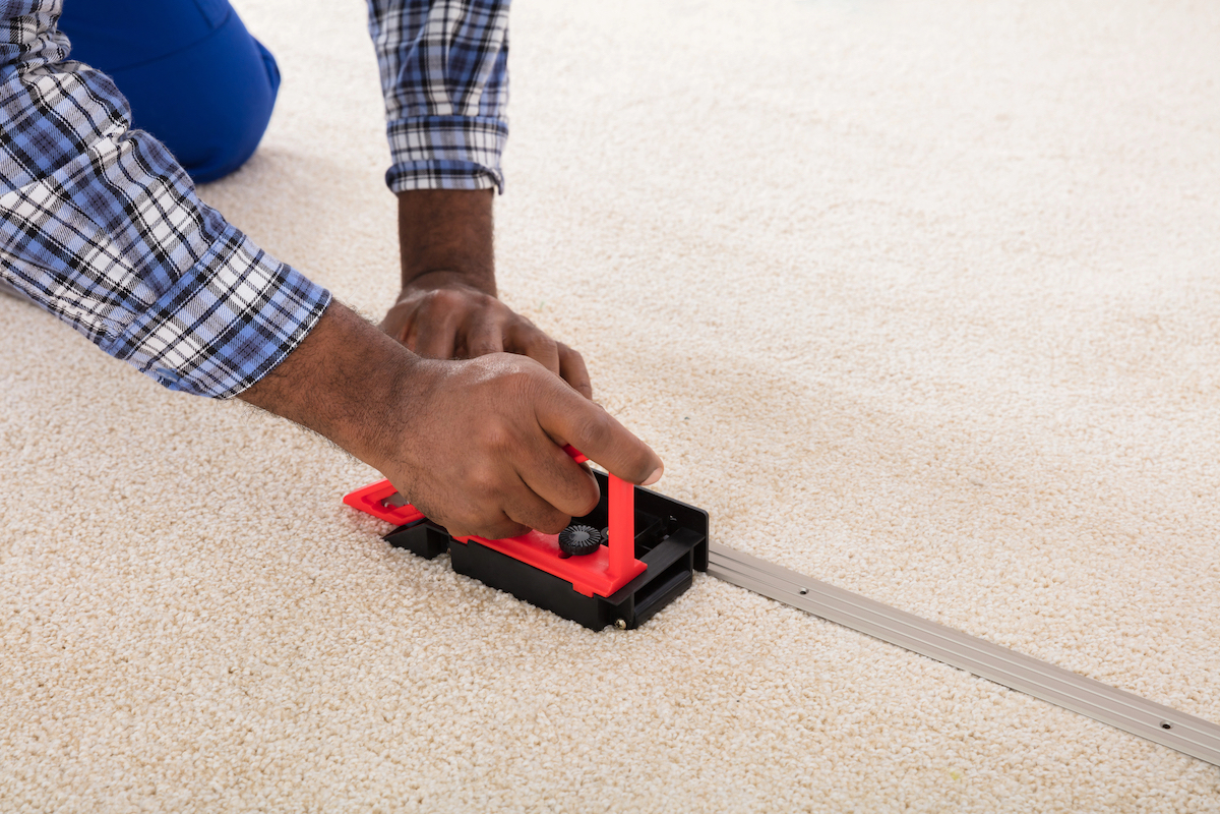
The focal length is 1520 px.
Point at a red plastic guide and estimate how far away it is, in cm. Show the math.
Location: (541, 544)
Endpoints: (343, 501), (646, 567)
Span in the image = √((646 − 343)² + (567 − 501)²) = 310 px
Real span ≈ 17.0 cm
Distance = focal length × real span ÷ span in the image = 1520 × 17.0 ÷ 310 = 83.4 cm
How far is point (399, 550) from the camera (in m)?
0.914
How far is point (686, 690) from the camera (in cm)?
80.9
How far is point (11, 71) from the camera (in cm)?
72.1
